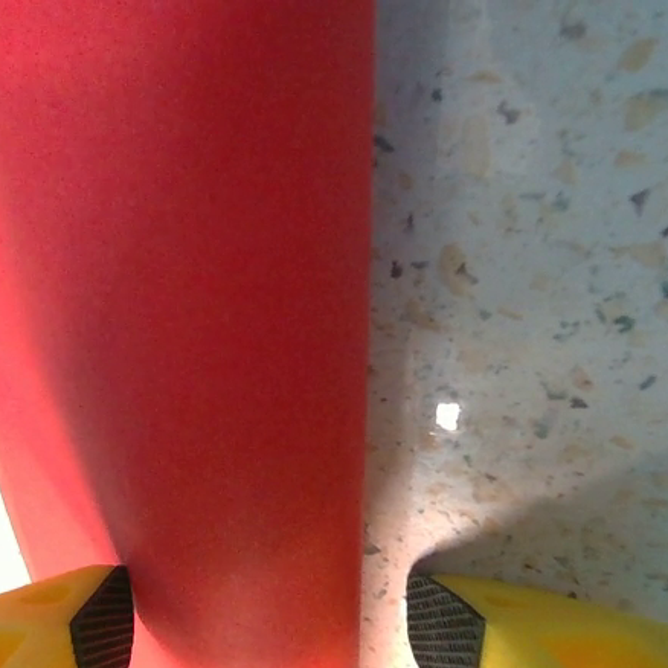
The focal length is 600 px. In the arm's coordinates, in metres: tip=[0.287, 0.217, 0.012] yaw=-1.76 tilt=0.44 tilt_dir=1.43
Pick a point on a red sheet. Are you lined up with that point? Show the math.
Red sheet: pixel (133, 179)
Going straight down, the gripper lands at: (278, 593)
Offset right in the image: about -0.013 m
Offset up in the image: about 0.063 m
Image right, in the arm's axes = (cos(yaw), sin(yaw)) = (cos(-1.76), sin(-1.76)) = (-0.188, -0.982)
Image up, in the arm's axes = (-sin(yaw), cos(yaw)) = (0.982, -0.188)
Move = offset right * image right + offset up * image up = -0.013 * (-0.188, -0.982) + 0.063 * (0.982, -0.188) = (0.064, 0.001) m
Target = tip + move = (0.287, 0.217) + (0.064, 0.001) = (0.351, 0.218) m
Distance to move = sqrt(0.064^2 + 0.001^2) = 0.064 m
Lined up (within 0.02 m)? 0.064 >= 0.02, so no
